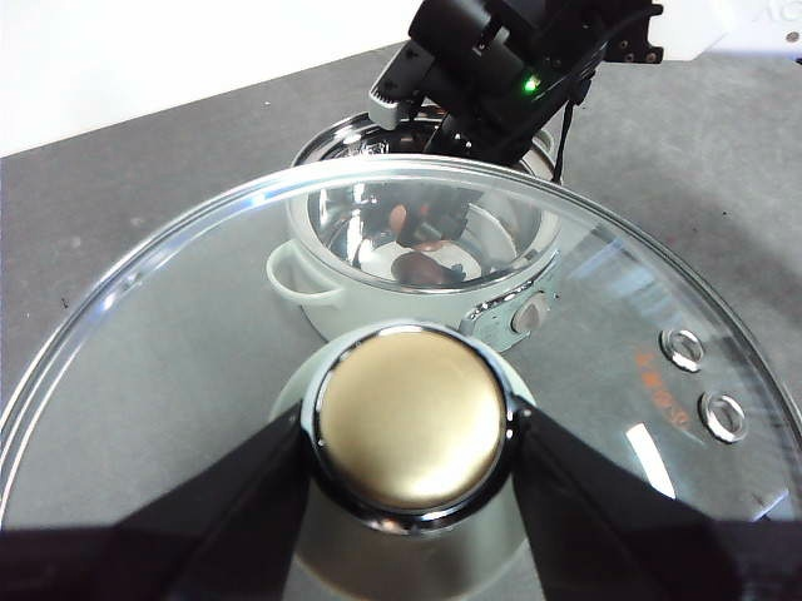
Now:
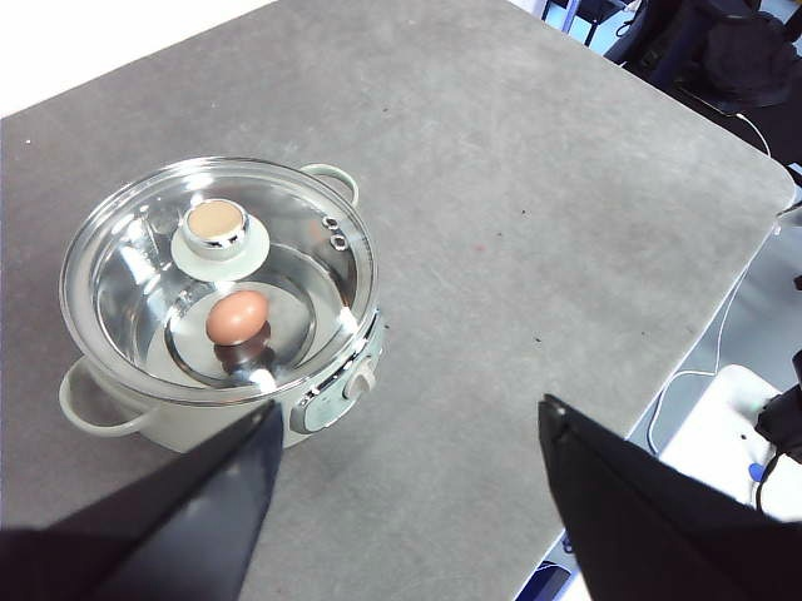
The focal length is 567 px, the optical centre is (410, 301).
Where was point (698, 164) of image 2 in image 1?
out of view
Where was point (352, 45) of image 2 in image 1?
hidden
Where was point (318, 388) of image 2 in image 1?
[488, 304]
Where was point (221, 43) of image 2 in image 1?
hidden
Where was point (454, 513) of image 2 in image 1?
hidden
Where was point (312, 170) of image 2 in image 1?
hidden
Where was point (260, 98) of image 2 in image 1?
hidden
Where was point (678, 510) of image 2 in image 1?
on the gripper
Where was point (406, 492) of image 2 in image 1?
hidden
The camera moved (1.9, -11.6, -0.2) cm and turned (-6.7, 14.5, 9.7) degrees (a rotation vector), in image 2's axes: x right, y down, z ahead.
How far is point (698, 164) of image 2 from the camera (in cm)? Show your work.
Same point in image 1: out of view, so can't triangulate
Depth by eye ≈ 80.4 cm
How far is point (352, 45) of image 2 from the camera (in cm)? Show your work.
Same point in image 1: hidden, so can't triangulate
Depth by eye ≈ 85.5 cm
